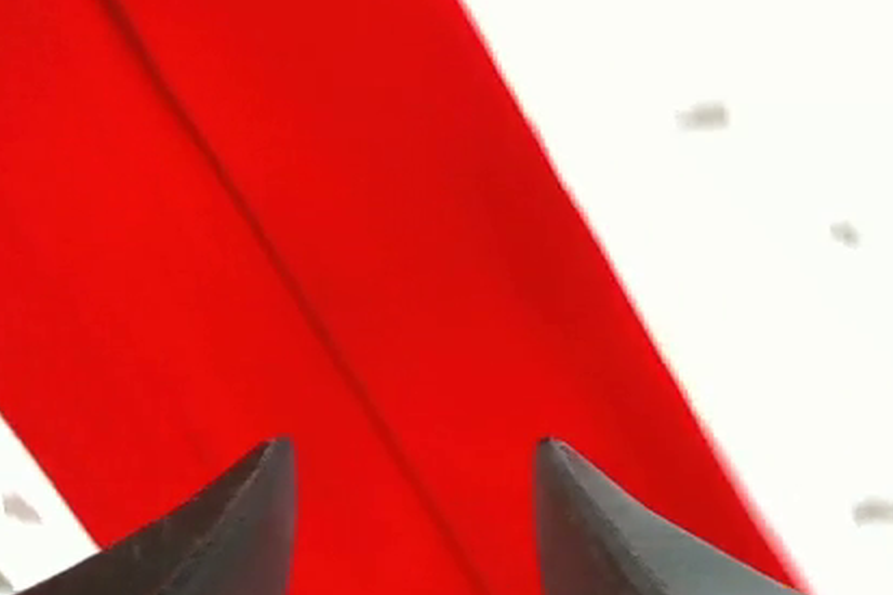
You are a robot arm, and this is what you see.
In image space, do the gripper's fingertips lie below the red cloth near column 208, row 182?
yes
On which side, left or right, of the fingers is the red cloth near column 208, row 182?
left
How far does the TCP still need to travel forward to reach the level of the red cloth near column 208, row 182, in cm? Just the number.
13
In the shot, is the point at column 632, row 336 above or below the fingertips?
above
